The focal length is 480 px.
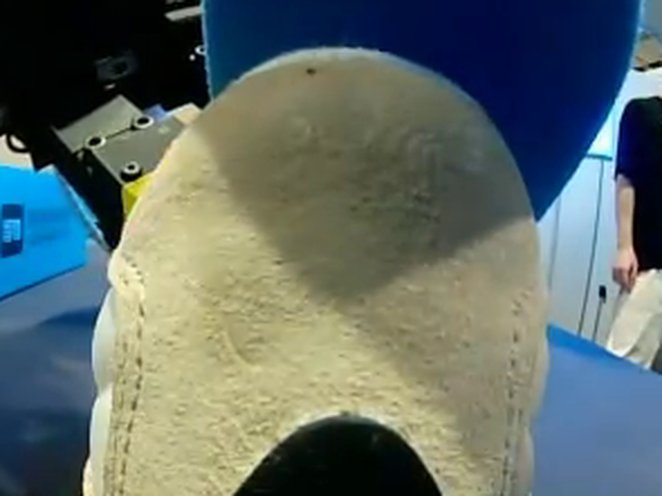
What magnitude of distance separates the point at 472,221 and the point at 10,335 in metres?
0.37

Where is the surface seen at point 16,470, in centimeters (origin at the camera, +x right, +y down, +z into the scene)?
(-12.5, 8.4, 14.2)

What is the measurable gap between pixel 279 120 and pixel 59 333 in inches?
13.89

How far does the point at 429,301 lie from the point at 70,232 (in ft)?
2.23

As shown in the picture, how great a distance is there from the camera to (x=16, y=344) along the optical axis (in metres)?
0.28

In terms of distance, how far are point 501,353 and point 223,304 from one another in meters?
0.03

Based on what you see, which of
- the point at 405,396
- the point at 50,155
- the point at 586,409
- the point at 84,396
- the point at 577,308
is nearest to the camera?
the point at 405,396

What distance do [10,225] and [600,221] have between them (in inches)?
98.61

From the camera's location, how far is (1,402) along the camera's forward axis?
0.638 ft

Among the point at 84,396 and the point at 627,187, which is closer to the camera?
the point at 84,396

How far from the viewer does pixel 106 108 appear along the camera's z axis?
0.11 meters

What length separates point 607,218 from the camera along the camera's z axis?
2203 mm

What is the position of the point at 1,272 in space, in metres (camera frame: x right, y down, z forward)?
(-0.336, 0.014, 0.401)

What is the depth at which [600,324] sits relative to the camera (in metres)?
2.21

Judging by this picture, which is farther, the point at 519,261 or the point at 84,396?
the point at 84,396

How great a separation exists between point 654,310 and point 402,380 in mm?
1564

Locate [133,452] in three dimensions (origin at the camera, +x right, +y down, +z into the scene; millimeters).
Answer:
(-22, 23, 47)

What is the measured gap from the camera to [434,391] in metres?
0.05

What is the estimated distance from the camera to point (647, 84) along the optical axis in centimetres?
212.9

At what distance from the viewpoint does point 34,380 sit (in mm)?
231

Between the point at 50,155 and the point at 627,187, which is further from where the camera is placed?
the point at 627,187

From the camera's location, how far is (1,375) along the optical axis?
227 mm

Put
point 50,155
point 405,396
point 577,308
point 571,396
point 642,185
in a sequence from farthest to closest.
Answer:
point 577,308, point 642,185, point 571,396, point 50,155, point 405,396
